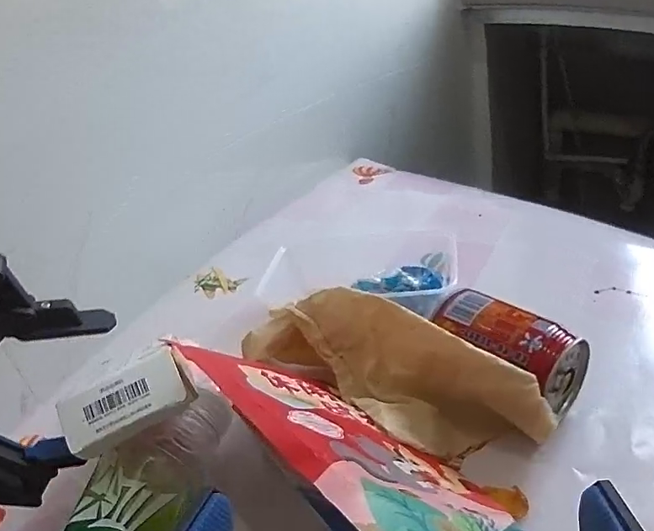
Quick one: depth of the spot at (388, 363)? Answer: About 33.5 centimetres.
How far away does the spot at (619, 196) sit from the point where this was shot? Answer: About 143.9 centimetres.
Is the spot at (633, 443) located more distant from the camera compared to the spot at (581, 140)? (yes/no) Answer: No.
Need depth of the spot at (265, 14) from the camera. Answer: About 66.6 centimetres.
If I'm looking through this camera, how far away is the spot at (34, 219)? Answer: About 46.5 centimetres.
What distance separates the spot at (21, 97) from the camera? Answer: About 43.2 centimetres.
